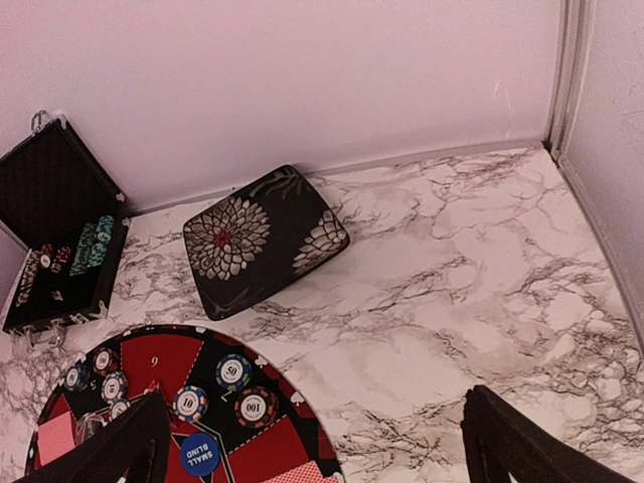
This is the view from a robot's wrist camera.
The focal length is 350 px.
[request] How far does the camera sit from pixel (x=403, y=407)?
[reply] about 29.0 cm
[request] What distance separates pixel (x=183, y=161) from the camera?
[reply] about 53.0 cm
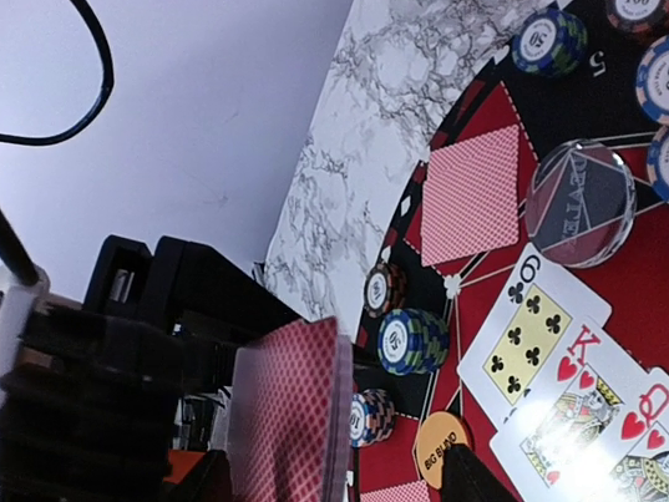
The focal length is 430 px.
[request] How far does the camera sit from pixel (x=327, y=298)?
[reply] about 43.4 cm
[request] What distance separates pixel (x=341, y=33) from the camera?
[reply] about 58.4 cm
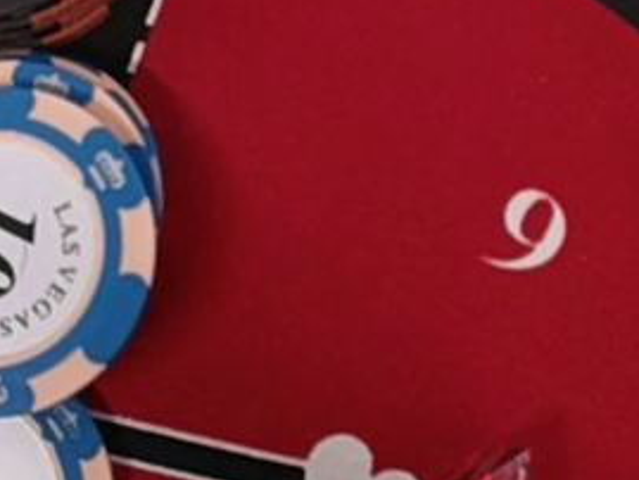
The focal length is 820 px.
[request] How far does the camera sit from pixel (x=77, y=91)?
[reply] about 9.8 cm
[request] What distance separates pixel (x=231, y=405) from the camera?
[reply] about 10.3 cm
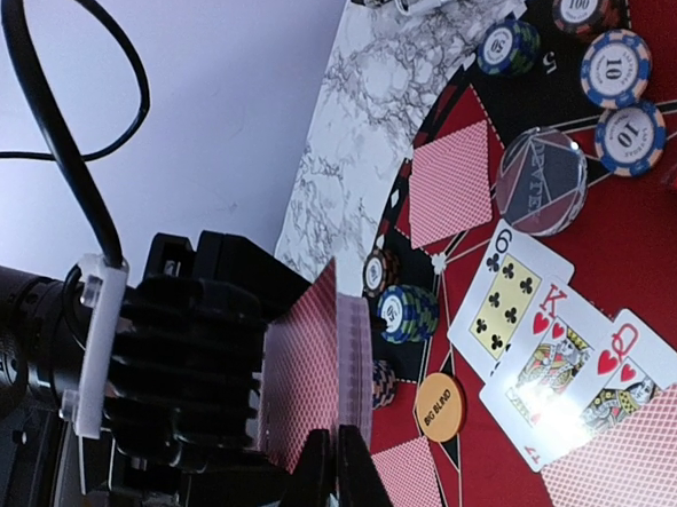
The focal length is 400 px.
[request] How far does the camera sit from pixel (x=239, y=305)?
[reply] about 6.5 cm
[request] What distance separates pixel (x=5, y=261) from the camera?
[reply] about 60.2 cm
